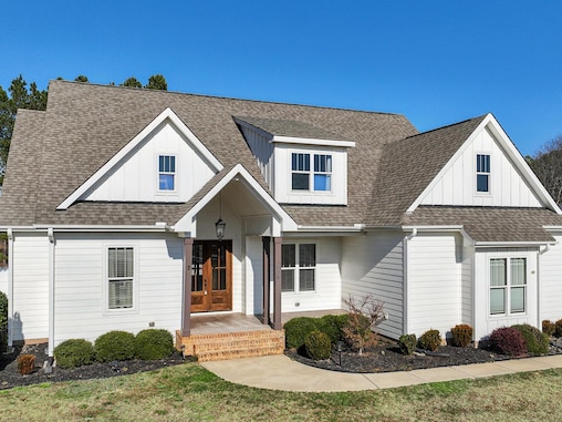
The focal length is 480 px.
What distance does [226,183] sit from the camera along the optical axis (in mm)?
13171

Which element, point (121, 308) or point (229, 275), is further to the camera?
point (229, 275)

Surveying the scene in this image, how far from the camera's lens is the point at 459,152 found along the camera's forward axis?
1470 centimetres

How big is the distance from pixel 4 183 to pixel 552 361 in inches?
650

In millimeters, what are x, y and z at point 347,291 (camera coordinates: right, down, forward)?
(2346, 2830, 16556)

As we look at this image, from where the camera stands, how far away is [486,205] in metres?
15.3

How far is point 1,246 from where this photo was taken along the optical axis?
32223 millimetres

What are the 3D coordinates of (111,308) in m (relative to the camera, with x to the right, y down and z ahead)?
(-4.63, 2.66, 12.97)

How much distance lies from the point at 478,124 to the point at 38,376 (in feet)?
45.9

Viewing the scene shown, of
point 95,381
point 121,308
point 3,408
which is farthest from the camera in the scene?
point 121,308

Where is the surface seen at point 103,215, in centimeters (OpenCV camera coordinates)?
(-482, 13, 1301)

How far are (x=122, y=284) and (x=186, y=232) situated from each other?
236 cm

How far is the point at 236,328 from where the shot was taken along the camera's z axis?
13.4 meters

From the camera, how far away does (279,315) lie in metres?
13.5

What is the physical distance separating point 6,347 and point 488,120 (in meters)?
15.5

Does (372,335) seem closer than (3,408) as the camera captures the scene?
No

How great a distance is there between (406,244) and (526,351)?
14.4 feet

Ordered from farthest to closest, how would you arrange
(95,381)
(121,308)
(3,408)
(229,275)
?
1. (229,275)
2. (121,308)
3. (95,381)
4. (3,408)

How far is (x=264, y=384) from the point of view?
10215mm

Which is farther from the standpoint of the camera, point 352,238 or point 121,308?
point 352,238

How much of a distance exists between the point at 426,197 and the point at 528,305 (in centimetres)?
448

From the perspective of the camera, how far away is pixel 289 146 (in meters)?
15.6

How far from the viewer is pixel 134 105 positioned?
60.5 ft
